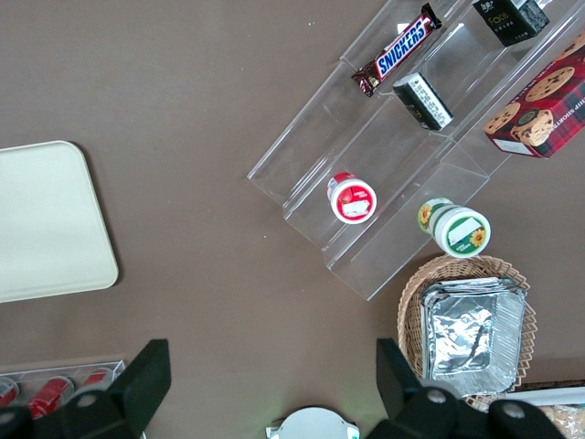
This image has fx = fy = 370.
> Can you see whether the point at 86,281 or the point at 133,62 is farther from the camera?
the point at 86,281
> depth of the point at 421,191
about 22.2 inches
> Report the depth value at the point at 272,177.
about 23.5 inches
